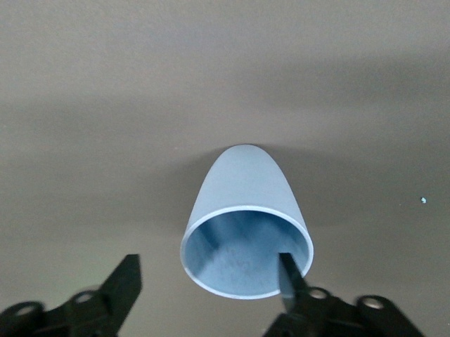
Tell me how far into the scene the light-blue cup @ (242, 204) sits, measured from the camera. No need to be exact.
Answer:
14cm
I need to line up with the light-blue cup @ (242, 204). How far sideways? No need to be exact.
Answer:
right: 2cm
